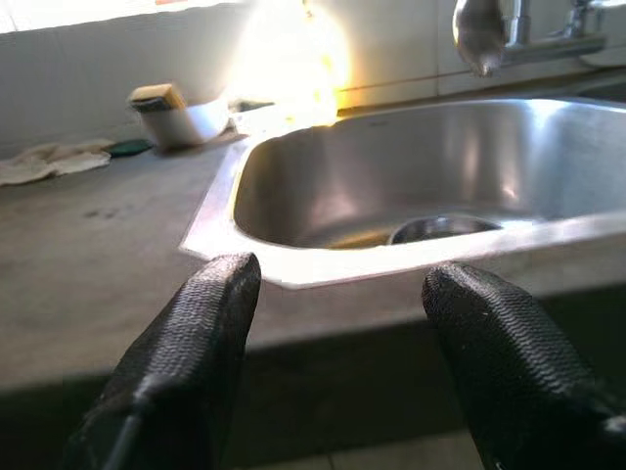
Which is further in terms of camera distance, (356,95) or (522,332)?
(356,95)

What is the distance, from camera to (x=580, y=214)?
0.51 metres

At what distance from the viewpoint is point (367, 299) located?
17.6cm

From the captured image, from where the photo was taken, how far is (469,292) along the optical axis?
81mm

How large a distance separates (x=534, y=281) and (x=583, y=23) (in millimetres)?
563

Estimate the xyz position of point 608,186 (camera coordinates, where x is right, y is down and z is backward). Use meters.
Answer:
(0.343, -0.058, -0.467)

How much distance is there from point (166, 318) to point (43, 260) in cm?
26.1

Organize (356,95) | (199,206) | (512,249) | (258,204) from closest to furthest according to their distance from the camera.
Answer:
(512,249), (199,206), (258,204), (356,95)

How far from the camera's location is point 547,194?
56.5 cm

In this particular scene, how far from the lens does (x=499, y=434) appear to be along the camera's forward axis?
0.219 feet

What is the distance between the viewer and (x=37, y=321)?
0.20 m

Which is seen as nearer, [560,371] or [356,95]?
[560,371]

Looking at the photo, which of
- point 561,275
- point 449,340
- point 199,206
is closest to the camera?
point 449,340

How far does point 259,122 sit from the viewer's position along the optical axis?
607 millimetres

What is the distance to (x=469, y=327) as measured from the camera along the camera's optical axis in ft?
0.26

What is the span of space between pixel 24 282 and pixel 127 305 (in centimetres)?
9.3

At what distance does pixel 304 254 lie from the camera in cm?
22.1

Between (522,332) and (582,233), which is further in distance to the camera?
(582,233)

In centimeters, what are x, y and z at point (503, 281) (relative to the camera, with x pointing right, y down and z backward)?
(3.9, 0.9, -8.2)

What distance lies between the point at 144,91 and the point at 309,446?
20.22 inches

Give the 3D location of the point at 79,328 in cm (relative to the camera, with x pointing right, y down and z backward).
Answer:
(-11.2, 4.4, -19.0)

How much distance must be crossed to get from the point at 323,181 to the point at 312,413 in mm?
496

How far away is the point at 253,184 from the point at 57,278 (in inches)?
10.54
